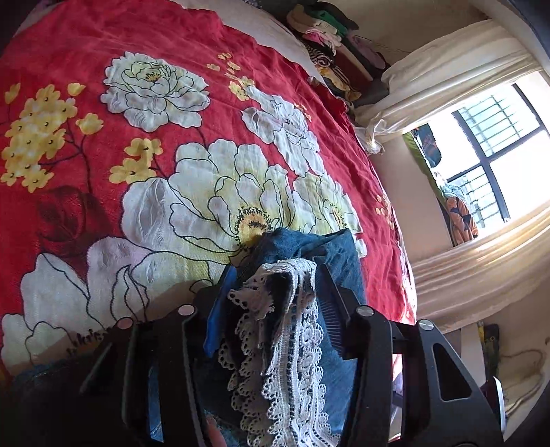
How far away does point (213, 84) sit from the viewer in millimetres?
190

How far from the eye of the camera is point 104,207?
0.306 feet

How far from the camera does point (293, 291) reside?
97 millimetres

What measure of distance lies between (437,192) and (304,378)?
1.80 metres

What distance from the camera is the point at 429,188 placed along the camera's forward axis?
54.24 inches

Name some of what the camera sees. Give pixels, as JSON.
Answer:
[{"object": "curtained window", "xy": [482, 136]}]

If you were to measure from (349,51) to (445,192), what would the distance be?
1.38 meters

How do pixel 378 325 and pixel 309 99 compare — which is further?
pixel 309 99

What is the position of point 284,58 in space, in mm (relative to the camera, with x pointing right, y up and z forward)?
(27, 443, 449)

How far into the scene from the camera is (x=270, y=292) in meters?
0.10

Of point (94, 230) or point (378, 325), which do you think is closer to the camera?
point (378, 325)

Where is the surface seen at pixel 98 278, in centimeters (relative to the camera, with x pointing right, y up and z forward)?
(-9.2, -3.0, 8.0)

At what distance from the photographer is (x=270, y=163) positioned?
0.699 feet

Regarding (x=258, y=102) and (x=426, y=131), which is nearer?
(x=258, y=102)

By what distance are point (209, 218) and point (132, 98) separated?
120 mm

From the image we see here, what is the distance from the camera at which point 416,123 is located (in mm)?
1304

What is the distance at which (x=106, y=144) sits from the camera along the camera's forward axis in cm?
10.2

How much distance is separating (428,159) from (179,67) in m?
2.18
